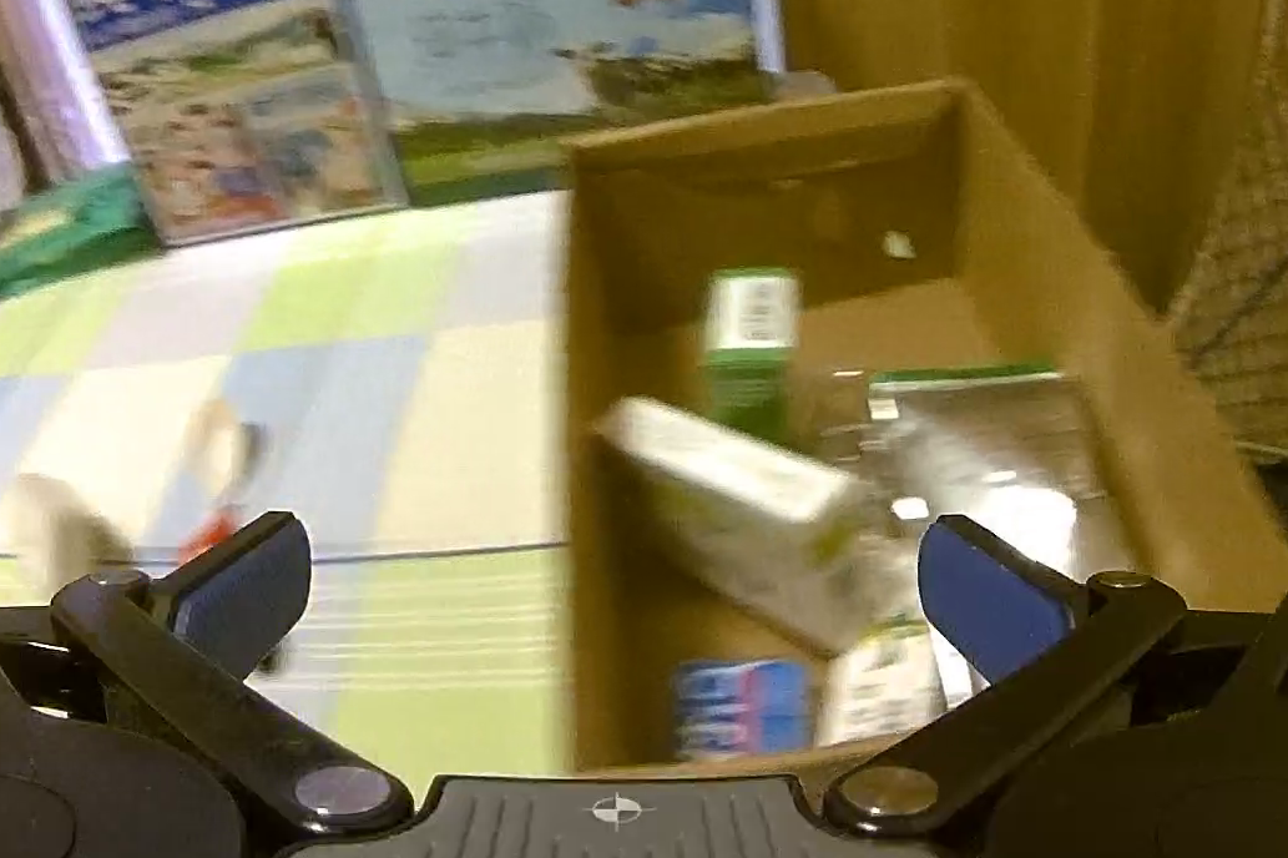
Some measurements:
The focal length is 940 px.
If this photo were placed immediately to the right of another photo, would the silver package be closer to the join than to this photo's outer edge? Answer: no
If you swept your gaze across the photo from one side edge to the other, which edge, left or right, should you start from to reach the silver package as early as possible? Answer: right
